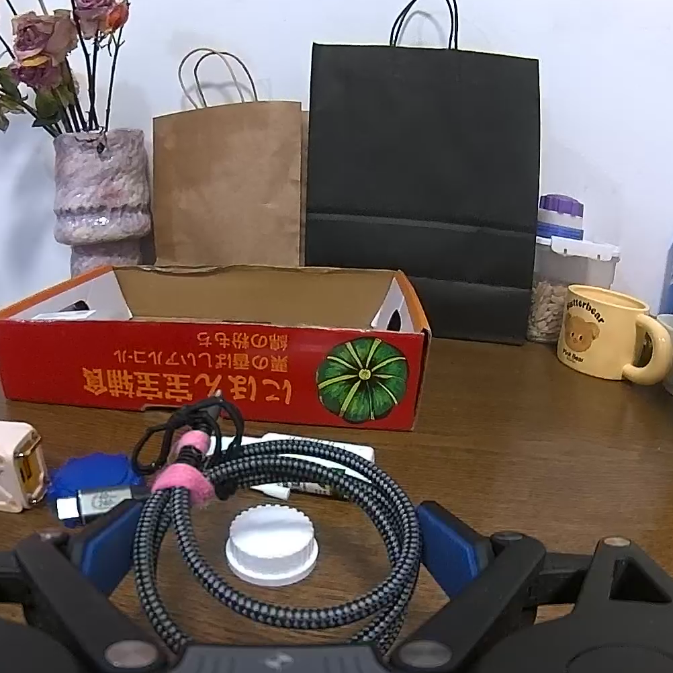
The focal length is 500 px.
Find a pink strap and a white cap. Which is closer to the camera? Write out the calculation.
Pink strap: at (180, 473), depth ≈ 14.5 cm
White cap: at (270, 543), depth ≈ 20.8 cm
Compare the depths: 14.5 < 20.8
Closer: pink strap
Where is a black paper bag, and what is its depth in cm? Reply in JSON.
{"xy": [422, 172], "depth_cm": 47.8}
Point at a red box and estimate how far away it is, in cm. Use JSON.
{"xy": [299, 345], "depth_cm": 31.5}
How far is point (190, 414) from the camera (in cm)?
16.7
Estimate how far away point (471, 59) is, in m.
0.417
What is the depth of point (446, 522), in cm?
11.7
